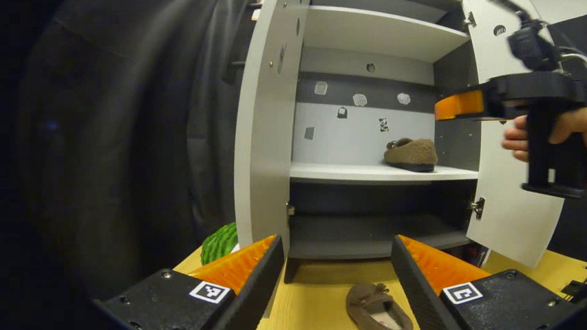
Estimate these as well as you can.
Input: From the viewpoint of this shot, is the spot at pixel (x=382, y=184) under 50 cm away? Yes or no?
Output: no
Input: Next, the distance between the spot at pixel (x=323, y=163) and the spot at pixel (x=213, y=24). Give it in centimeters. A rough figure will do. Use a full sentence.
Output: In the real scene, the spot at pixel (x=323, y=163) and the spot at pixel (x=213, y=24) are separated by 80 cm, point to point.
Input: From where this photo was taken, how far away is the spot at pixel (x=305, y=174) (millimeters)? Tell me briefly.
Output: The spot at pixel (x=305, y=174) sits 449 mm from the camera.
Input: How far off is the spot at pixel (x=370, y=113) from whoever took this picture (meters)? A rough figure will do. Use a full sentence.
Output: The range from the camera to the spot at pixel (x=370, y=113) is 0.67 m.
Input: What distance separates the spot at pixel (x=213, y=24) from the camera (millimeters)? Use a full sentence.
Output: The estimated depth of the spot at pixel (x=213, y=24) from the camera is 711 mm.
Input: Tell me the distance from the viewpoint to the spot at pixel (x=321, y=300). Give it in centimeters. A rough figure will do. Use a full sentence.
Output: In camera coordinates, the spot at pixel (x=321, y=300) has a depth of 40 cm.
